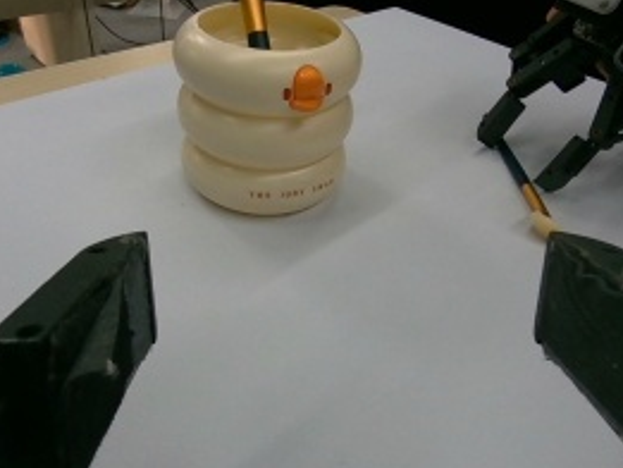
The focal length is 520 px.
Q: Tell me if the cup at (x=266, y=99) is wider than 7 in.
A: No.
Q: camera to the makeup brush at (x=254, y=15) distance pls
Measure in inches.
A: Estimated at 11.8 in.
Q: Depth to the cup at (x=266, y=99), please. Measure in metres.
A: I'd say 0.255 m.
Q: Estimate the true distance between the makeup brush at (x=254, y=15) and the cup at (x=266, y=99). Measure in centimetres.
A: It's about 7.4 cm.
